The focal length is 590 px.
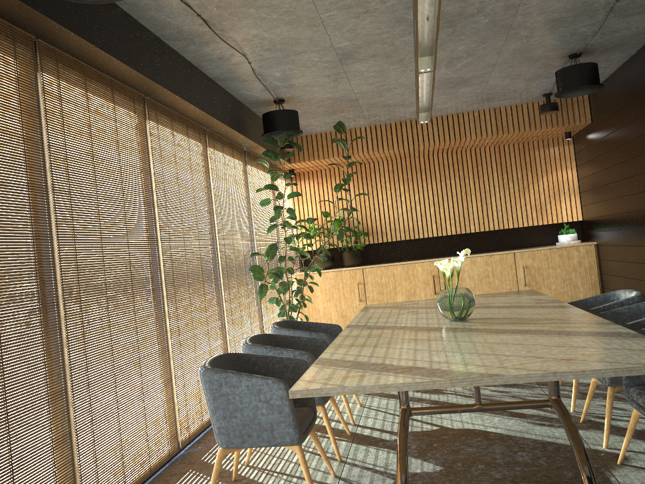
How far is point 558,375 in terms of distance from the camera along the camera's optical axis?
259 cm

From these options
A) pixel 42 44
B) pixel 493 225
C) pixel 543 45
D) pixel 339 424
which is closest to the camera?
pixel 42 44

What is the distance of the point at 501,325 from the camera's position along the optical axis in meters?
4.09

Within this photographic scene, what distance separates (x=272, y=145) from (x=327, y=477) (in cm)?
413

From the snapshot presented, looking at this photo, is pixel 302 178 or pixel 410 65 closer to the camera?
pixel 410 65

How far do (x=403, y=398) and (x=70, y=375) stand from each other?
2.02 metres

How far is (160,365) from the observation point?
479cm

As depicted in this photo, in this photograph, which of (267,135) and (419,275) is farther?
(419,275)

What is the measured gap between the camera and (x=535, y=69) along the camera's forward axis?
7.15 meters

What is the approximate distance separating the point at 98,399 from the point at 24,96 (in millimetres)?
1955

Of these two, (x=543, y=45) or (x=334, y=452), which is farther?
(x=543, y=45)

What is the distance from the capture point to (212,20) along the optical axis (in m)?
4.66

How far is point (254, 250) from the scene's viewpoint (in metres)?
7.86

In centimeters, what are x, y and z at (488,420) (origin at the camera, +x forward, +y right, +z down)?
(501, 140, 151)

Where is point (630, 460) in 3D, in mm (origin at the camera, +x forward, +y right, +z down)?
(3864, 2001, 1421)

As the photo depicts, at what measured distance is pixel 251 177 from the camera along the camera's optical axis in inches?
318

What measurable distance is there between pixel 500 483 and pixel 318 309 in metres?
6.42

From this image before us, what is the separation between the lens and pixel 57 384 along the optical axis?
3.46 metres

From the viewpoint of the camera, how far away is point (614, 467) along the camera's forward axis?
3.78m

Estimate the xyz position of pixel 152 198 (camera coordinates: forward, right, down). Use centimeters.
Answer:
(499, -144, -37)

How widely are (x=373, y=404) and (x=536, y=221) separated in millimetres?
5533

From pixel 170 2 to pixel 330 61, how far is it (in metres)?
2.09

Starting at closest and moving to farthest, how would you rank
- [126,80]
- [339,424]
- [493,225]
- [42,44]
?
[42,44]
[126,80]
[339,424]
[493,225]
